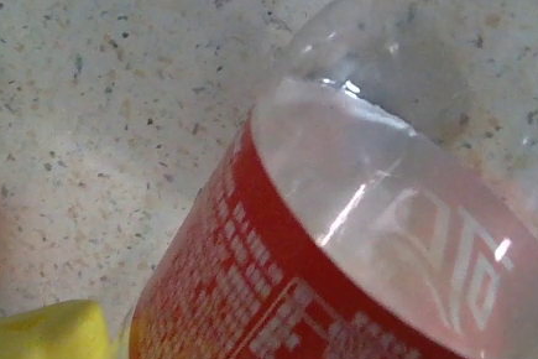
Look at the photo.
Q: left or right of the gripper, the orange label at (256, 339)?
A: left
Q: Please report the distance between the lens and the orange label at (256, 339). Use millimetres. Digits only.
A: 61
